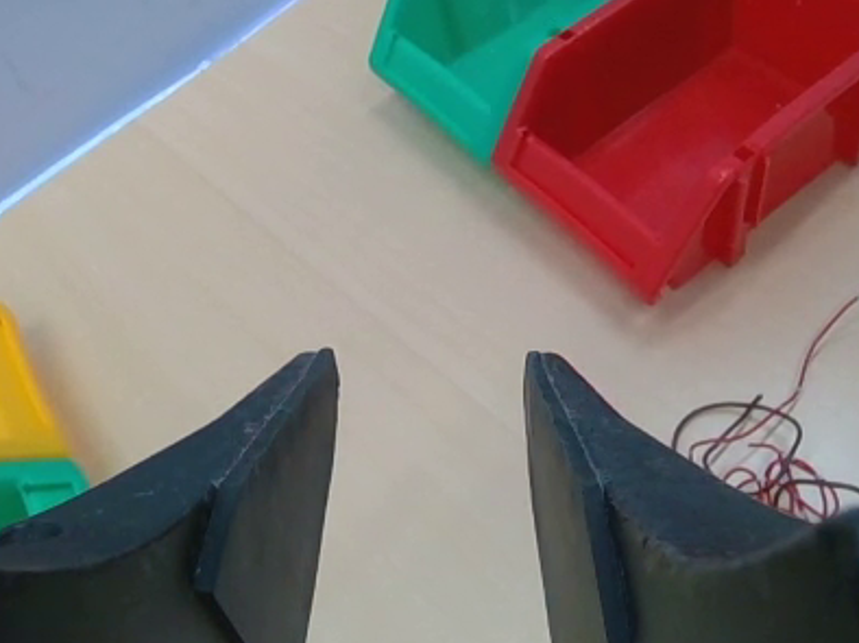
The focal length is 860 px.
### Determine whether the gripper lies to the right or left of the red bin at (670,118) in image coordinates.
Left

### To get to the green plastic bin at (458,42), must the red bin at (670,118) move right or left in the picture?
Left

